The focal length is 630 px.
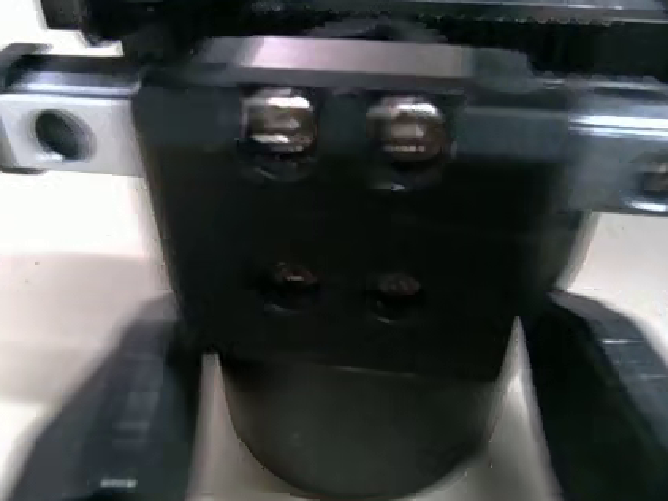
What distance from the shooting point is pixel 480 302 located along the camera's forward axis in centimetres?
6.2

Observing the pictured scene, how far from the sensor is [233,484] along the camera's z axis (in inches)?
3.74

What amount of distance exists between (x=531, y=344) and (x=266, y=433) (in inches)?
1.48

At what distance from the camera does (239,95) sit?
55 mm

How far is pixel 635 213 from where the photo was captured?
6.4 cm

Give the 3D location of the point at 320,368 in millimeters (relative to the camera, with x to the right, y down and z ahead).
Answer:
(-2, 14, 73)

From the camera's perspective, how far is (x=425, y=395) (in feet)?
0.245

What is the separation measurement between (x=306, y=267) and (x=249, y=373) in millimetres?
22

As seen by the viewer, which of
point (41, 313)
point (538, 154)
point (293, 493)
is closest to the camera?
point (538, 154)

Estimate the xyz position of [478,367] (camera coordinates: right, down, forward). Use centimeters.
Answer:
(1.5, 1.2, 6.6)

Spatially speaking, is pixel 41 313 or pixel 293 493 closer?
pixel 293 493

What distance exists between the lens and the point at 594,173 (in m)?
0.062

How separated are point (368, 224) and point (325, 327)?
14 mm

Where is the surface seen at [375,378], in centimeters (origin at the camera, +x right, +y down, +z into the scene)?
(0.5, 1.5, 7.3)

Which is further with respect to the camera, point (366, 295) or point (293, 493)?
point (293, 493)

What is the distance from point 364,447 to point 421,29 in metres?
0.051

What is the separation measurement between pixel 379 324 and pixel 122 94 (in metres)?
0.035

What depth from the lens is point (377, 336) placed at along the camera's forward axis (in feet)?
0.218

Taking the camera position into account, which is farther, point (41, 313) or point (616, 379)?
point (41, 313)

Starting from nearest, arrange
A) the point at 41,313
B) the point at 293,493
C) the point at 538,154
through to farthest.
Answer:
the point at 538,154 → the point at 293,493 → the point at 41,313

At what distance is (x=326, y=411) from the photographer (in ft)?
0.255

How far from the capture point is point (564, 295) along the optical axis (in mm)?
84
